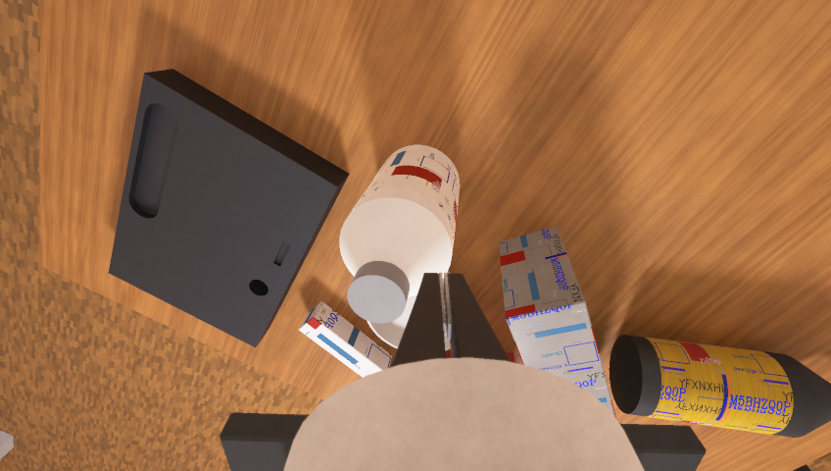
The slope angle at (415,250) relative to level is 56 deg.
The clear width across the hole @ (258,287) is 0.02 meters.
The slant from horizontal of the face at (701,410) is 5 deg.
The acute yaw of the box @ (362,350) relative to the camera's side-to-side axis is 43 deg.
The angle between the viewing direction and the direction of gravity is 29 deg.
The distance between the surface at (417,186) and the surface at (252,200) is 0.17 meters.
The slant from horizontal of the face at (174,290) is 0 deg.
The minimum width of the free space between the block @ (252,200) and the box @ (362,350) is 0.03 meters.
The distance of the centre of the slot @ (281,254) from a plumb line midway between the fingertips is 0.19 meters.
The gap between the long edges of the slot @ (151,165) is 0.03 meters.
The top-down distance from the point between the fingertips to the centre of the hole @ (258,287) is 0.23 meters.
